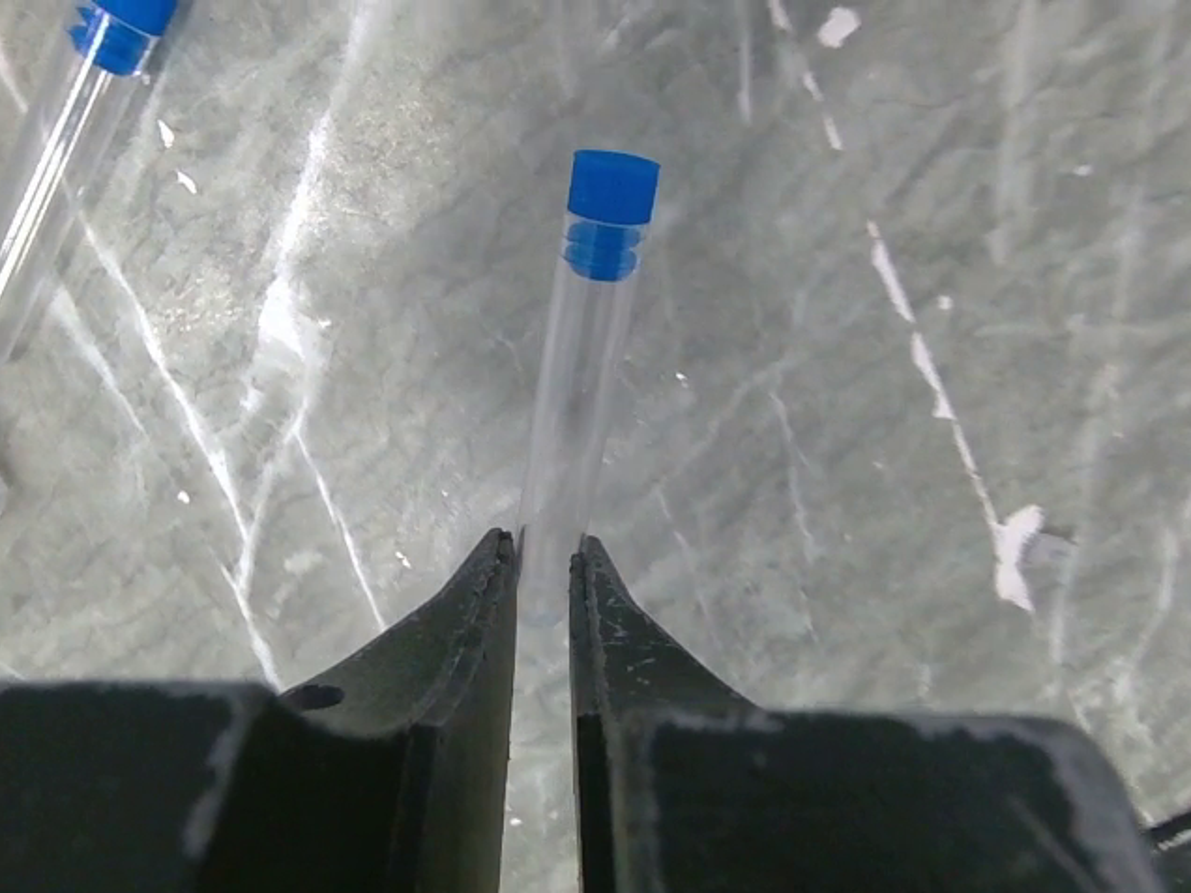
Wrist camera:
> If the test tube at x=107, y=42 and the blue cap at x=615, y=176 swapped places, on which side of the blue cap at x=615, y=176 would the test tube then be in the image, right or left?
right
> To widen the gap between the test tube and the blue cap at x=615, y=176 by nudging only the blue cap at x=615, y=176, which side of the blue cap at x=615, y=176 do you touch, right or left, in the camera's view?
left
